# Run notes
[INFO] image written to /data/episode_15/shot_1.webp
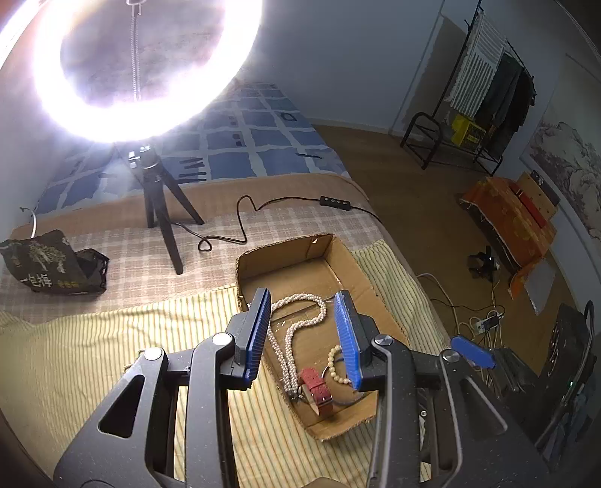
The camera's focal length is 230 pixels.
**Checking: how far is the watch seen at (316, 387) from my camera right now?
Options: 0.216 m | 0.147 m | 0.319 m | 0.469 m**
0.216 m

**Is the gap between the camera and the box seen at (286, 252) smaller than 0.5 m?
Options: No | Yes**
Yes

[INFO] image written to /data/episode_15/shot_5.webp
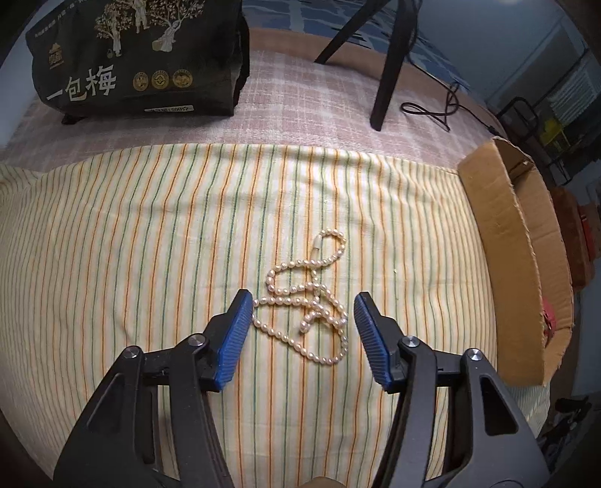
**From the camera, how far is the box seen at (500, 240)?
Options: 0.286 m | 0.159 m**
0.159 m

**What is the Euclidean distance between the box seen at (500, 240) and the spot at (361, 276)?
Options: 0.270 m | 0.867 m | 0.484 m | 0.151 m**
0.151 m

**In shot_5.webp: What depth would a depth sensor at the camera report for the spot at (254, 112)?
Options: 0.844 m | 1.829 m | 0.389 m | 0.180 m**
0.180 m

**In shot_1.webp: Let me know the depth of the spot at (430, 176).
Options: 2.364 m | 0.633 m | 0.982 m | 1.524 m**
1.524 m

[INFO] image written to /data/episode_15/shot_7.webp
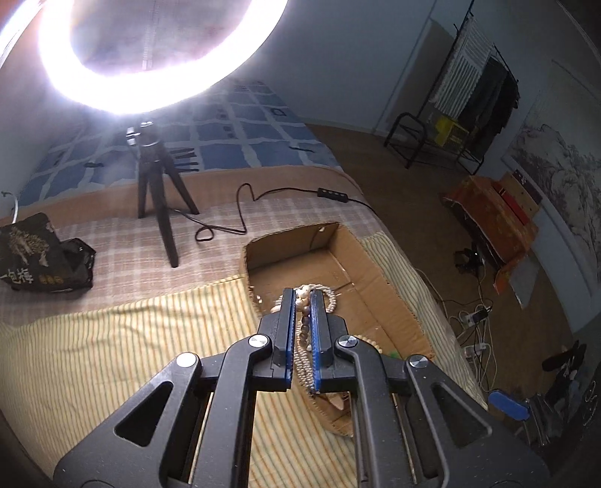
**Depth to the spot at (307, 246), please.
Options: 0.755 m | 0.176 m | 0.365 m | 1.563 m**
0.365 m

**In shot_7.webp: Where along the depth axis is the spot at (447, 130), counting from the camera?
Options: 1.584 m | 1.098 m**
1.584 m

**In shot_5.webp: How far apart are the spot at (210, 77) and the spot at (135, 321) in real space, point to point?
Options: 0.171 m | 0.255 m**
0.171 m

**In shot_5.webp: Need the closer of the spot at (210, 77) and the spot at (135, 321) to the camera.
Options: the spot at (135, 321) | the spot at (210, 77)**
the spot at (135, 321)

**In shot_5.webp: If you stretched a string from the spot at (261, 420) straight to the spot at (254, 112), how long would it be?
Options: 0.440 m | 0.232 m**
0.232 m

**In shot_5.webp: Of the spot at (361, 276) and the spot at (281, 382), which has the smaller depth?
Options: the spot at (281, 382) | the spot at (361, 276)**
the spot at (281, 382)

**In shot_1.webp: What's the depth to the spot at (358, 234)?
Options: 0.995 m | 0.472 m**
0.472 m

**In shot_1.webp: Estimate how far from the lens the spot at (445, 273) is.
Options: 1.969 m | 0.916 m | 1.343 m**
0.916 m

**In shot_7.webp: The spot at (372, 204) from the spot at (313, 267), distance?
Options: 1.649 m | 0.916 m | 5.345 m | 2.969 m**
0.916 m

